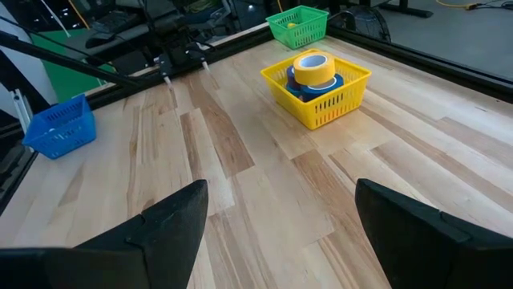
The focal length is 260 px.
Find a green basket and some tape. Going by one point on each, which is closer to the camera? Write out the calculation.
Green basket: at (292, 35), depth ~ 61.1 cm
Tape: at (314, 64), depth ~ 39.0 cm
Compare the depths: 39.0 < 61.1
Closer: tape
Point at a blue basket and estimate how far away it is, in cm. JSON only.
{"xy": [61, 131], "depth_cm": 50.4}
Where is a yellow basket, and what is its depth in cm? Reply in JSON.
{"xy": [317, 111], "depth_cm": 35.6}
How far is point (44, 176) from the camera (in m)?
0.483
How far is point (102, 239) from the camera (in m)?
0.060
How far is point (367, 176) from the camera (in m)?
0.294
